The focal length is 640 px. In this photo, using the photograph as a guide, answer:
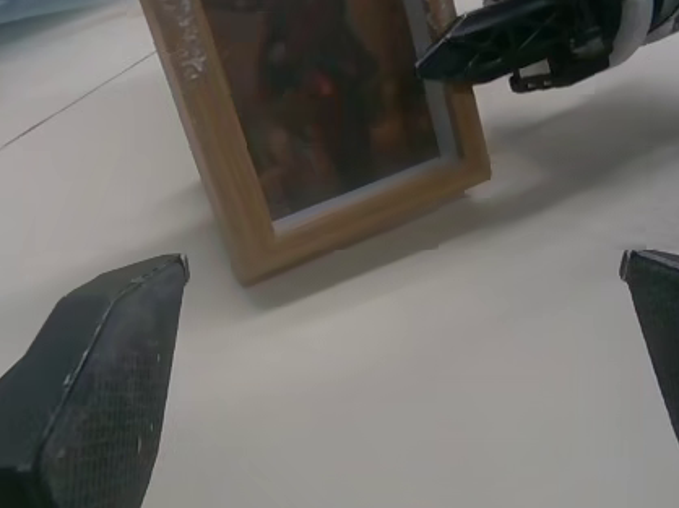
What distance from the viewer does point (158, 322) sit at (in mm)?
88

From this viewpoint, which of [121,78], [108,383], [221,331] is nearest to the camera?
[108,383]

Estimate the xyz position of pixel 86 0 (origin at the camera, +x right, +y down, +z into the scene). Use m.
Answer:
(-0.197, -0.198, 0.486)

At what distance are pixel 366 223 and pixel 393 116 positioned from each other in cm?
4.7

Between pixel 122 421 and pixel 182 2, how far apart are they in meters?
0.189

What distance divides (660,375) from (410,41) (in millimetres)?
201

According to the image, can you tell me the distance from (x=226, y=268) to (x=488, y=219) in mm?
117

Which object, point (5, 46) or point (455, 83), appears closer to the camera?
point (455, 83)

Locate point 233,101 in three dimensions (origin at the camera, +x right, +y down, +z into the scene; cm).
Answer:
(-4.2, -6.0, 24.8)

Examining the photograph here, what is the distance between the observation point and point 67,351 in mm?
66

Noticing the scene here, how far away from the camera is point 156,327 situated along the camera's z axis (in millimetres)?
87

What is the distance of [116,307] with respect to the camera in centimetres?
7.4

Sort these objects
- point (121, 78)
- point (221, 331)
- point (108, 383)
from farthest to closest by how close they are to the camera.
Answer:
1. point (121, 78)
2. point (221, 331)
3. point (108, 383)

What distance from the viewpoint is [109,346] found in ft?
0.231

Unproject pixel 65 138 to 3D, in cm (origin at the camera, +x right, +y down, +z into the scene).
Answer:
(-15.5, -6.6, 35.9)

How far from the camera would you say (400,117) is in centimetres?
27.2

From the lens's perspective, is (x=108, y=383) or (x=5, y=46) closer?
(x=108, y=383)

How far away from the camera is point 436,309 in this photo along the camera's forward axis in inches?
9.86

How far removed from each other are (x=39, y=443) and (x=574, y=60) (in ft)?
0.893

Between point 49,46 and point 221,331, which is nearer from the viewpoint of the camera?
point 221,331

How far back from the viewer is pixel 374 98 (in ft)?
0.874

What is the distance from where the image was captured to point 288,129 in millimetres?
258

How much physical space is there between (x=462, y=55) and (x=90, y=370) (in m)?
0.231
